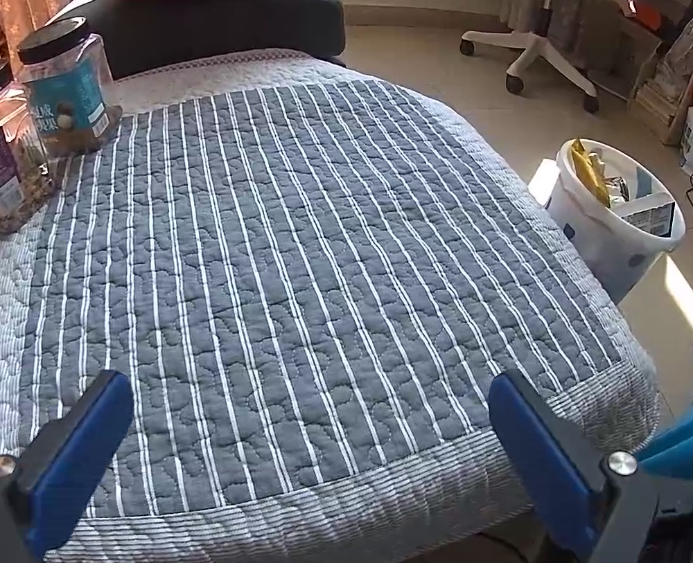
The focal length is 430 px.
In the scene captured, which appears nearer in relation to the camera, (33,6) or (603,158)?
(603,158)

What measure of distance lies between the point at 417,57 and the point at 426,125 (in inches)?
41.09

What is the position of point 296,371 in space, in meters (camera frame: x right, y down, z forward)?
(-0.035, 0.063, 0.294)

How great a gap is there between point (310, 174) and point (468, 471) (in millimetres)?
321

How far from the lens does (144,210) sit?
0.383 m

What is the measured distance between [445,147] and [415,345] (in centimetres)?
27.5

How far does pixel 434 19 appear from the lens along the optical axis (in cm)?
161.2

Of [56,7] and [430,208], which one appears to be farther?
[56,7]

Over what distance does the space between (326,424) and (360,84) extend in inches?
18.69

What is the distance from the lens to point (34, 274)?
317 millimetres

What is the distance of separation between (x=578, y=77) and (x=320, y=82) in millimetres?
1193

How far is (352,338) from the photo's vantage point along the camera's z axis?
0.314 metres

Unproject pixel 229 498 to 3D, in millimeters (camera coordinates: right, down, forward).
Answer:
(-68, 134, 231)

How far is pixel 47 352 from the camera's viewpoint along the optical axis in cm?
27.4

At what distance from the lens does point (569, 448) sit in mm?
77

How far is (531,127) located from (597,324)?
3.166 ft

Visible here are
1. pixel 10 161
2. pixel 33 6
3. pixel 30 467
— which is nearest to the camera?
pixel 30 467

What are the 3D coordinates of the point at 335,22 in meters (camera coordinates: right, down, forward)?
(-0.012, -0.441, 0.633)

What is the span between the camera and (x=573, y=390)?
29.6cm

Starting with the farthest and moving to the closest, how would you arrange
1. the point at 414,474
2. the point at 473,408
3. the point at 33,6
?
1. the point at 33,6
2. the point at 473,408
3. the point at 414,474

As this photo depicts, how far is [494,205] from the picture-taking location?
0.426 meters

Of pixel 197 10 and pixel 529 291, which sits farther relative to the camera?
pixel 197 10

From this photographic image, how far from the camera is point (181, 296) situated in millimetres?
324
